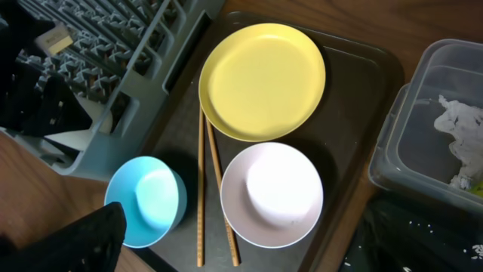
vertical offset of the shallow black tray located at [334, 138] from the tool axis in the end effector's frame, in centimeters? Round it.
7 down
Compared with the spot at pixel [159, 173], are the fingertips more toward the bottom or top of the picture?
bottom
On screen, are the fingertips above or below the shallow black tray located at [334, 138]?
below
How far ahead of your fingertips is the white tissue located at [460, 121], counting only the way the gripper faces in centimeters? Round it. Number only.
18
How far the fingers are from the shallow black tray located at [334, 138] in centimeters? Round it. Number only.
26
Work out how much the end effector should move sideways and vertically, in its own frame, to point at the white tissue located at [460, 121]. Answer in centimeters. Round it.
25 right, then 3 down
